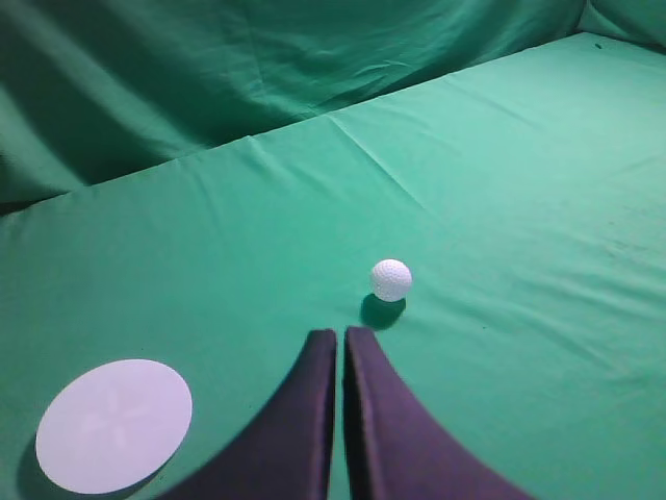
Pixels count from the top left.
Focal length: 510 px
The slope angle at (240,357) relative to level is 0°.
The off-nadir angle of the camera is 49°.
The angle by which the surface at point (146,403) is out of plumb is 84°.
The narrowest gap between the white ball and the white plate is 18.0 centimeters.
